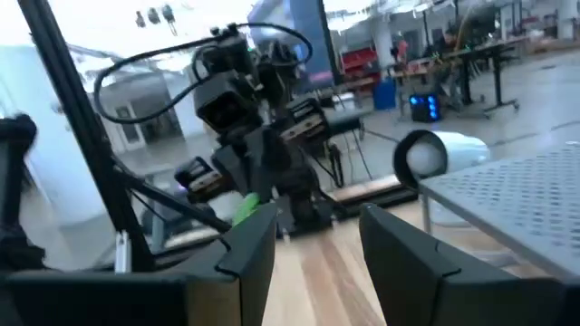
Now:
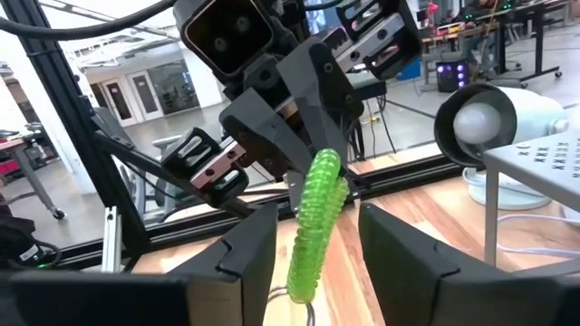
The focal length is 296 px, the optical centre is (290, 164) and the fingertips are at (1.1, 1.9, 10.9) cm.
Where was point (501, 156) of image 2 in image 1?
[428, 184]
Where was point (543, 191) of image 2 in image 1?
[454, 211]
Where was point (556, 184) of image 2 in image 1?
[458, 205]
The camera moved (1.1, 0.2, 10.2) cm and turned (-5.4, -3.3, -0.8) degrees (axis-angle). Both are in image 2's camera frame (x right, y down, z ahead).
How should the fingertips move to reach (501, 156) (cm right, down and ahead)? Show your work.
Match in image 1: (428, 184)
Lens distortion: small
With the camera's turn undone = (428, 184) rotated by (5.4, 3.3, 0.8) degrees = (449, 158)
Shift in x = 449 − 501 = -52 px
Pixels from centre = 449 − 290 = 159 px
Depth = (focal length × move right − pixels from centre × move ahead) ÷ shift = (296 × 1.1 − 159 × 10.2) ÷ (-52) = (325.6 − 1621.8) ÷ (-52) = -1296.2 ÷ (-52) = 24.9 cm
Right of the camera ≈ 18.0 cm
Down from the camera ≈ -0.7 cm
From the fingertips = (right, down, depth) − fingertips = (18.0, -0.7, 24.9) − (1.1, 1.9, 10.9) = (16.9, -2.6, 14.0) cm
Would closing now pinch that exact spot? no
